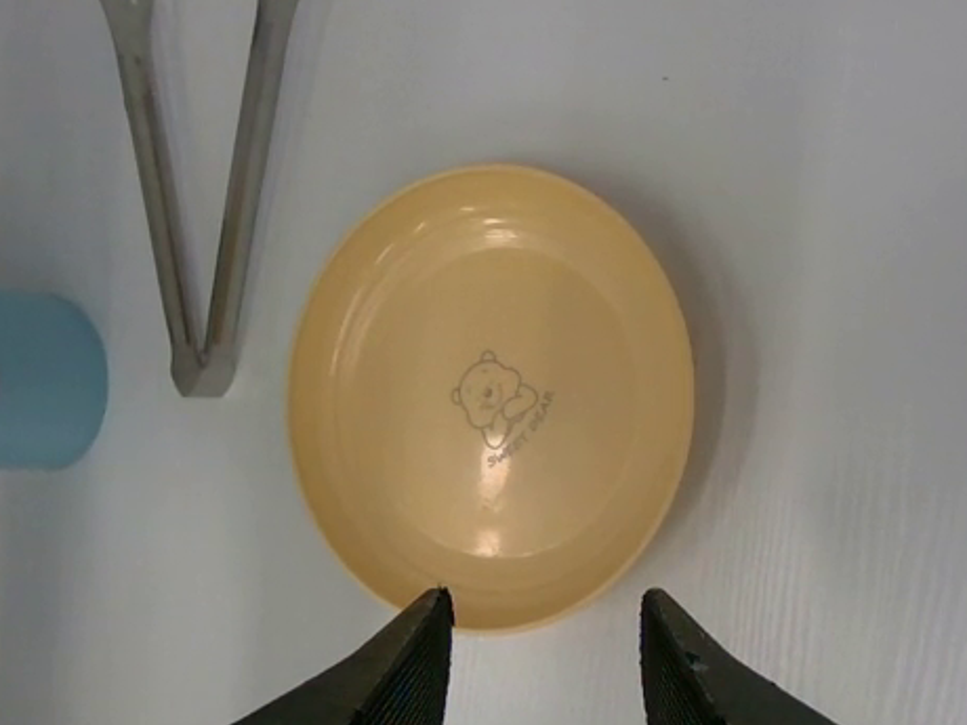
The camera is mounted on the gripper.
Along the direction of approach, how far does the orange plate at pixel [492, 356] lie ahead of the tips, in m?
0.201m

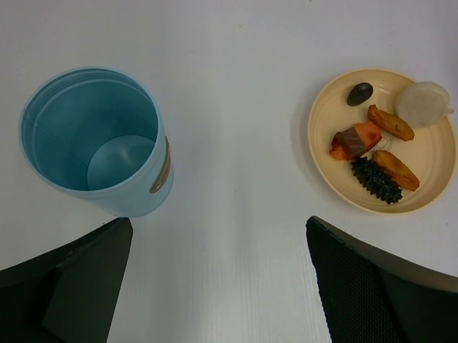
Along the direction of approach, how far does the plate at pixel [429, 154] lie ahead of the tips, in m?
0.212m

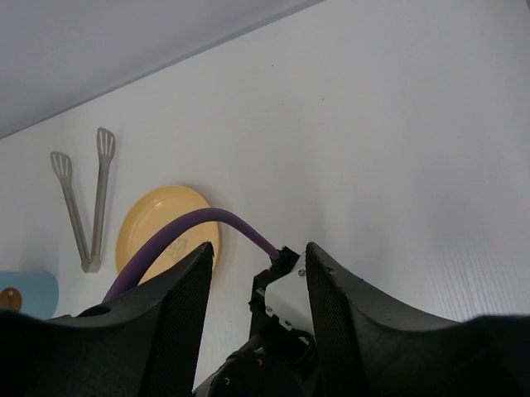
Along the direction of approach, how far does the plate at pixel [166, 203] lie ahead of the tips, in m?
0.268m

